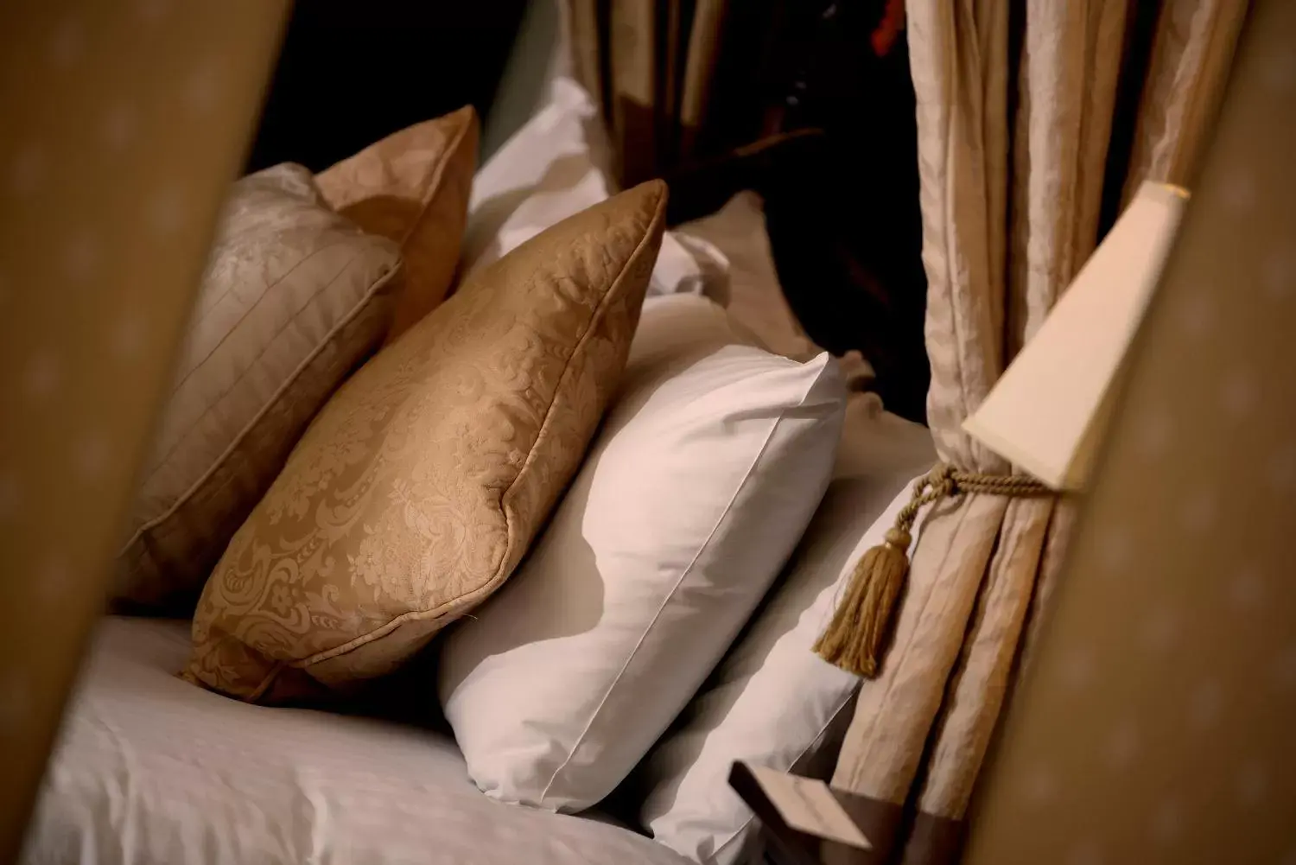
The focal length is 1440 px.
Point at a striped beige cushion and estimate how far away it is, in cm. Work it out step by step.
Location: (251, 375)
Endpoints: (147, 605), (326, 207)
Size in the image = sqrt((326 - 147)^2 + (605 - 207)^2) = 436 px
Real size: about 41.4 cm
Depth = focal length * real size / size in the image = 1440 * 41.4 / 436 = 136.7 cm
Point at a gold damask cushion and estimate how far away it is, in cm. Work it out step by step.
Location: (433, 465)
Endpoints: (231, 694), (663, 184)
Size in the image = sqrt((663 - 231)^2 + (694 - 184)^2) = 668 px
Real size: about 55.6 cm
Depth = focal length * real size / size in the image = 1440 * 55.6 / 668 = 119.9 cm
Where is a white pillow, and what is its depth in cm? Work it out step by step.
Location: (642, 559)
Endpoints: (494, 797), (770, 357)
Size in the image = sqrt((770 - 494)^2 + (797 - 357)^2) = 519 px
Real size: about 41.9 cm
Depth = focal length * real size / size in the image = 1440 * 41.9 / 519 = 116.3 cm
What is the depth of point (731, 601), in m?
1.17
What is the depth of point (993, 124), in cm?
105.2
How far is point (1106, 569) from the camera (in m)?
0.78
